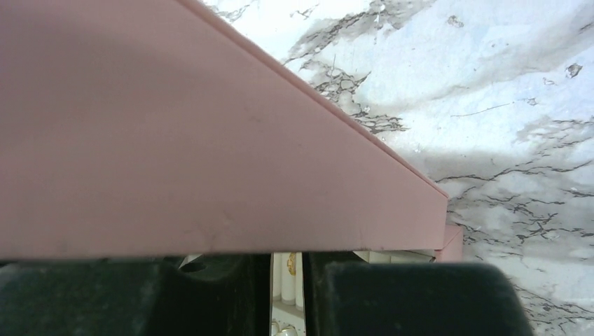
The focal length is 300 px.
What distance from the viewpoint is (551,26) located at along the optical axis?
0.19 metres

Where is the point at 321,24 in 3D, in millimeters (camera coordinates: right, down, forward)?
(21, -136, 284)

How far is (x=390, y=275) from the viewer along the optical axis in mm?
32

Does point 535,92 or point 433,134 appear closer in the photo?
point 535,92

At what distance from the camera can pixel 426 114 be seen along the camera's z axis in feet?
0.75

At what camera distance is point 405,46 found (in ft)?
0.78

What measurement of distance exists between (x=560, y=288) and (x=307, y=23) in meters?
0.28

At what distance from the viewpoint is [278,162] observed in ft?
0.22

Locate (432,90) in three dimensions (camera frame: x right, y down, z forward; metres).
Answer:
(0.100, -0.059, 0.227)

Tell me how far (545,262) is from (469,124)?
0.10m

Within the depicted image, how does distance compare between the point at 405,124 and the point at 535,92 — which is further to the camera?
the point at 405,124

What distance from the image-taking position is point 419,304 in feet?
0.10

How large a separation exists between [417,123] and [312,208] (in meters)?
0.18

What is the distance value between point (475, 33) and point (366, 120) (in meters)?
0.10

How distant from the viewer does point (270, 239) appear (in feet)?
0.23

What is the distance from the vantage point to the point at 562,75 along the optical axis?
0.18m

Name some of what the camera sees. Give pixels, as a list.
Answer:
- gold ring [289, 263]
- pink lid [210, 140]

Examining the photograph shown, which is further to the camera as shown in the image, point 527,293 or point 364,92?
point 364,92
